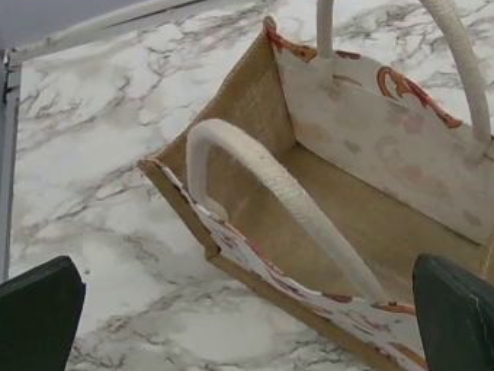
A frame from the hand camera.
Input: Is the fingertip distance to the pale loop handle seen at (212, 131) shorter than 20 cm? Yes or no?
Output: Yes.
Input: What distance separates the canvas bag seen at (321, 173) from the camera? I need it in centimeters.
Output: 49.4 cm.
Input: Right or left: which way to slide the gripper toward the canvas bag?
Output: Right.
